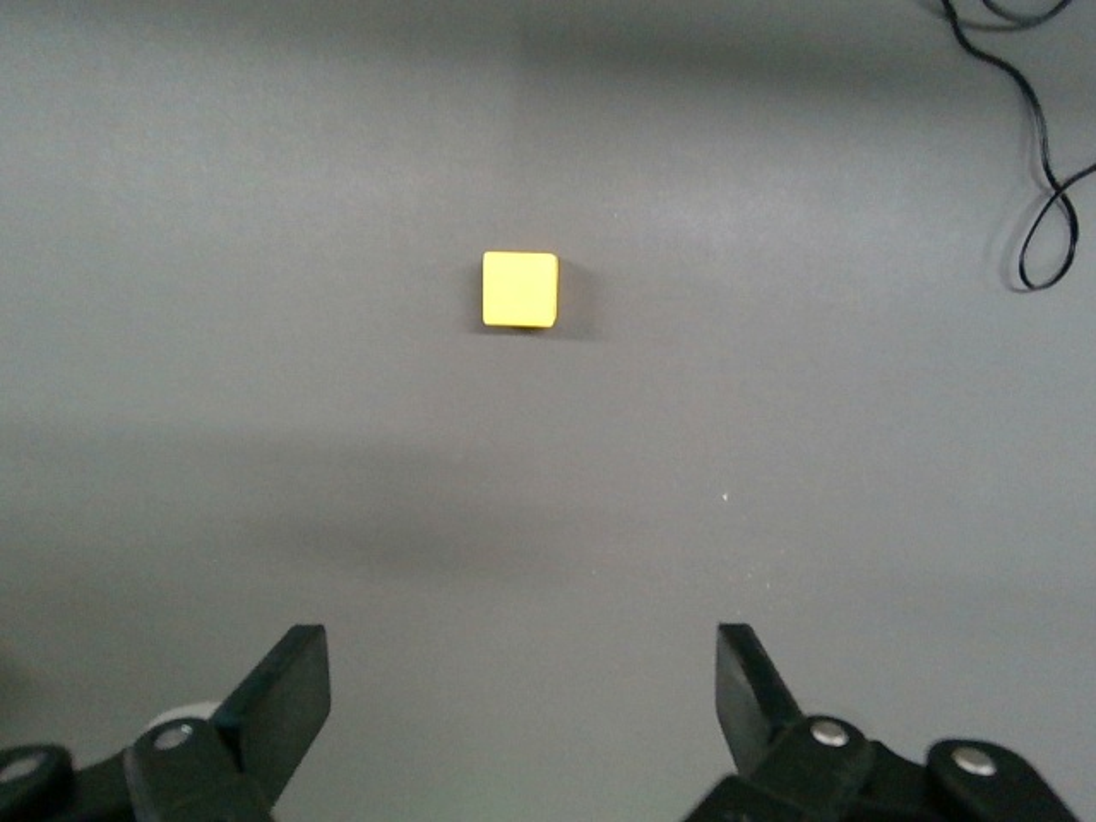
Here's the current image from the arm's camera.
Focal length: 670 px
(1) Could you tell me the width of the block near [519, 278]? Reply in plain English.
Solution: A gripper closing on the block near [519, 278] needs an opening of about 2.0 inches.
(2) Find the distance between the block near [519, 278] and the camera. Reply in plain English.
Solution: The block near [519, 278] sits 18.2 inches from the camera.
